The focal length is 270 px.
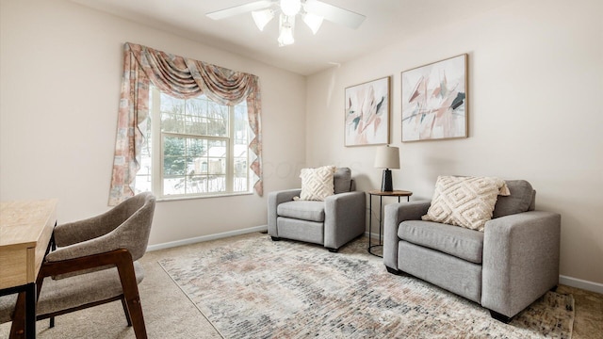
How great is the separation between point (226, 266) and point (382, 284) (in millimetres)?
1414

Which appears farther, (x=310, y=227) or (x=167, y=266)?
(x=310, y=227)

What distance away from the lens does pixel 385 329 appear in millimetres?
1595

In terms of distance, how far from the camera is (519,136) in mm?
2426

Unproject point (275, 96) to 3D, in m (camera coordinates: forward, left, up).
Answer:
(4.17, 0.40, 1.12)

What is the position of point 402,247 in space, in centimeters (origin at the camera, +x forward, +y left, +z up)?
(229, -86, -66)

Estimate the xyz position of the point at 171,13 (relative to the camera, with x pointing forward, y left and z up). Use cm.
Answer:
(272, 131, 157)

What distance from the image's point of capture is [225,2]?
2.48 m

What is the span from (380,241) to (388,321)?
167cm

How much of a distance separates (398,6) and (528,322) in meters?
2.67

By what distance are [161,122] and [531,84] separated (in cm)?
374

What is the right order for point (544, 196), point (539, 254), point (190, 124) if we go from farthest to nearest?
point (190, 124)
point (544, 196)
point (539, 254)

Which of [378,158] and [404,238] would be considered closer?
[404,238]

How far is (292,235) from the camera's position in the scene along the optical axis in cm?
326

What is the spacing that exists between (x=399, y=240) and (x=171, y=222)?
2.52 m

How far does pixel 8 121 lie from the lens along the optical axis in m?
2.29

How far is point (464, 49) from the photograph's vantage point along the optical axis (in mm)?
2771

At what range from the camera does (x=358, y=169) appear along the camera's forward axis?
12.6 feet

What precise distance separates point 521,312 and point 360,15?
230cm

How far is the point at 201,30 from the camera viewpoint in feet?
10.0

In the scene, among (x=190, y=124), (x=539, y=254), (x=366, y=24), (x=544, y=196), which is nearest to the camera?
(x=539, y=254)

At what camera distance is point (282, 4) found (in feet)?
5.75

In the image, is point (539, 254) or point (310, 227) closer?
point (539, 254)
